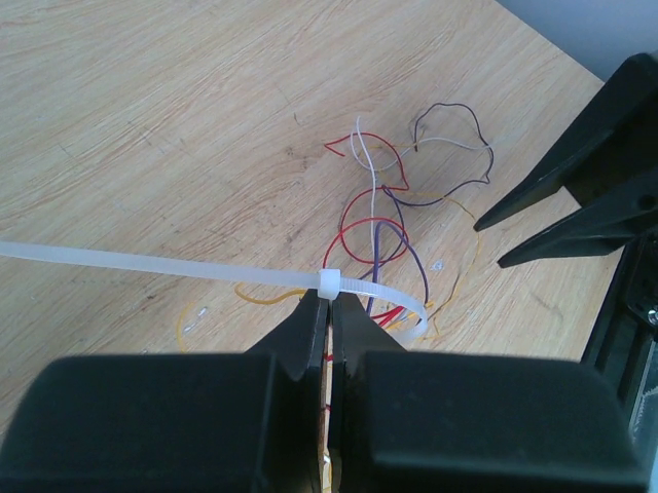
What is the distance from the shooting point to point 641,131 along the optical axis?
221 millimetres

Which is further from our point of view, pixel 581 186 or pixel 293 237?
pixel 293 237

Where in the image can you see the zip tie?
[154,265]

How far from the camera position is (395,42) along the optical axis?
506mm

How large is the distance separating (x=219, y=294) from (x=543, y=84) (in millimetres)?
515

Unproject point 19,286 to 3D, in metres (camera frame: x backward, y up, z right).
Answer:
(-0.295, -0.028, -0.230)

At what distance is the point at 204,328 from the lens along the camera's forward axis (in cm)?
31.7

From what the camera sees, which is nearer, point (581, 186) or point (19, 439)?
point (19, 439)

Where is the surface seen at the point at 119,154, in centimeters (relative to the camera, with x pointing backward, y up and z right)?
(-35.6, 8.3, -18.7)

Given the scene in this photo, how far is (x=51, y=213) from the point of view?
32.1cm

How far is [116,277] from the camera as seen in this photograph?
0.314m

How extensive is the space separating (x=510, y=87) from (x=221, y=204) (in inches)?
16.29

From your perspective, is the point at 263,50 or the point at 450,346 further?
the point at 263,50

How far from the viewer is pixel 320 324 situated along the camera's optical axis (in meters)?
0.100

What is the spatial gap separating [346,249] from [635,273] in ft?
1.088

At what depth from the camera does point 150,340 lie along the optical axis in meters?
0.303

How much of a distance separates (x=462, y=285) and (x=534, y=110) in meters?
0.289

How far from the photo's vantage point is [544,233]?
23.7 cm
